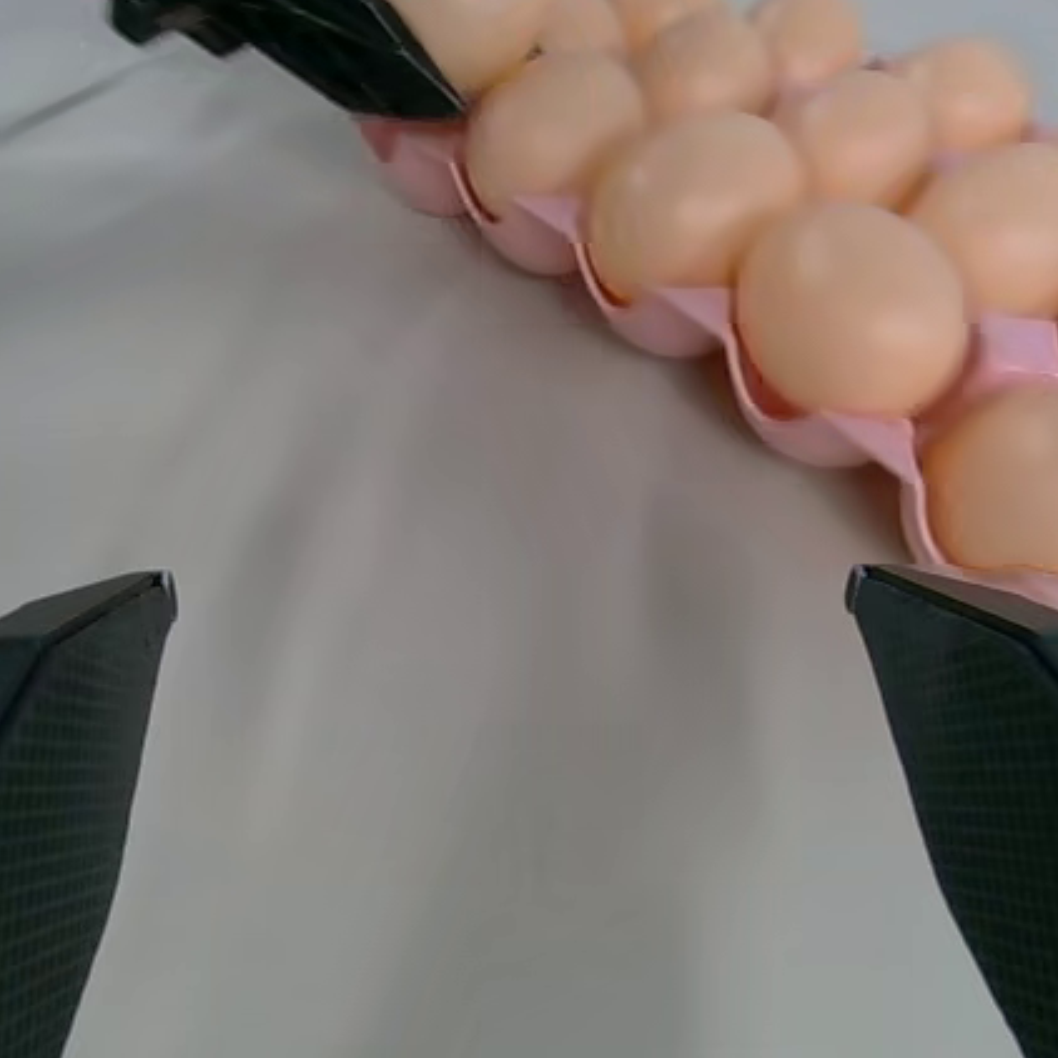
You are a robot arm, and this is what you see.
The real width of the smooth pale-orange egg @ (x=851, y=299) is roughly 0.04 m.
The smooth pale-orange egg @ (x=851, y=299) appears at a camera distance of 0.18 m.
